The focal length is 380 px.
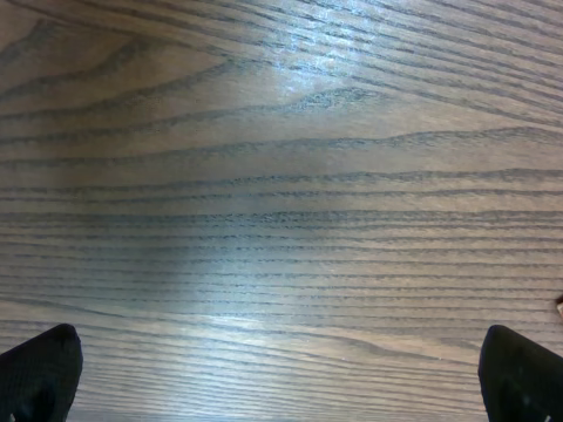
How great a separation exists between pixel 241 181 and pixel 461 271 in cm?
12.1

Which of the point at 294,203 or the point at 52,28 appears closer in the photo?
the point at 52,28

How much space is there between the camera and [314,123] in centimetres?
15.4

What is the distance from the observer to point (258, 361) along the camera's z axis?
20.4 cm

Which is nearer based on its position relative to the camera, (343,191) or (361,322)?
(343,191)

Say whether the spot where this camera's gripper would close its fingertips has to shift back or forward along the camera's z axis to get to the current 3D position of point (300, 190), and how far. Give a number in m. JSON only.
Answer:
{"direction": "forward", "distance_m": 0.070}

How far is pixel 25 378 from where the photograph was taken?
0.075 metres

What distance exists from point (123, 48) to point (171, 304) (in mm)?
113

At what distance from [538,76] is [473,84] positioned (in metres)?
0.028

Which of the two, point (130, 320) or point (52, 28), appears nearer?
point (52, 28)

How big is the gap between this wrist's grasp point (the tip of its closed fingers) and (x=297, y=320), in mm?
103

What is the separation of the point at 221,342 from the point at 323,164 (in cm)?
10.6

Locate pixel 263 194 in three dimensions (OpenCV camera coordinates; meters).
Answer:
(-0.008, -0.007, 0.164)

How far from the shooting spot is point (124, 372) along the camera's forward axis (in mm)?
196

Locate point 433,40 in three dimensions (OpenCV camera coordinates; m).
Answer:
(0.058, -0.065, 0.146)

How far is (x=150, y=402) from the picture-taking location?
208 mm

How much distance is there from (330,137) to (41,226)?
12.7 cm

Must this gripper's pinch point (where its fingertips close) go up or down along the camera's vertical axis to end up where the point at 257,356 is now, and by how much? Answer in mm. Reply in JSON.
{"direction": "down", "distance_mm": 44}

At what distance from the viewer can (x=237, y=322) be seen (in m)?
0.191

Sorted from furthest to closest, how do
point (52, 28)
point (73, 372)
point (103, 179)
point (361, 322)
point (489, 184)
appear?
1. point (361, 322)
2. point (489, 184)
3. point (103, 179)
4. point (52, 28)
5. point (73, 372)

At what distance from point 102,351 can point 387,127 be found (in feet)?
0.568

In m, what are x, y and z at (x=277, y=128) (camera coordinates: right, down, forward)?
(-0.002, -0.033, 0.153)

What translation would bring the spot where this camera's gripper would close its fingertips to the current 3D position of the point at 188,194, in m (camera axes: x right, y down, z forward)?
(-0.036, -0.041, 0.065)

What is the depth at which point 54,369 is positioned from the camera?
0.084 m

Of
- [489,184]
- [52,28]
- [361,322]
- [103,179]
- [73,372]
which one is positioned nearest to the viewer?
[73,372]

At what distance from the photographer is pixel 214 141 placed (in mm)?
152

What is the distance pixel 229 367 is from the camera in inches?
7.99
